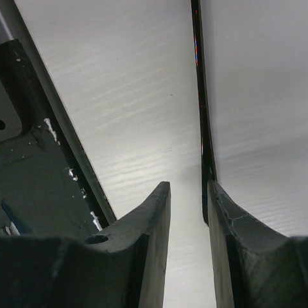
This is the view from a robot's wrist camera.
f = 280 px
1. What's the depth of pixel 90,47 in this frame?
About 16.2 centimetres
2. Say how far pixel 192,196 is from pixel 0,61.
About 13.9 centimetres
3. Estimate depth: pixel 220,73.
About 14.9 centimetres
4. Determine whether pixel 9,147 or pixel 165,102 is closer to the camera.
Pixel 165,102
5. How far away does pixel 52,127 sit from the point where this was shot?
About 18.4 centimetres
